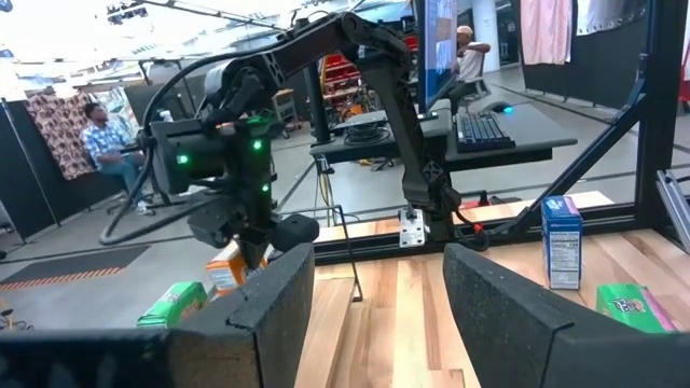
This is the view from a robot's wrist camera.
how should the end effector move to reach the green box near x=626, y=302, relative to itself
24.4 centimetres right, 14.2 centimetres down and 16.8 centimetres forward, gripper frame.
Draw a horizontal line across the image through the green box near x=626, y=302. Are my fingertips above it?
Yes.
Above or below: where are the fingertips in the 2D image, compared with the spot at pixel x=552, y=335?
In the 2D image, the fingertips are above the spot at pixel x=552, y=335.
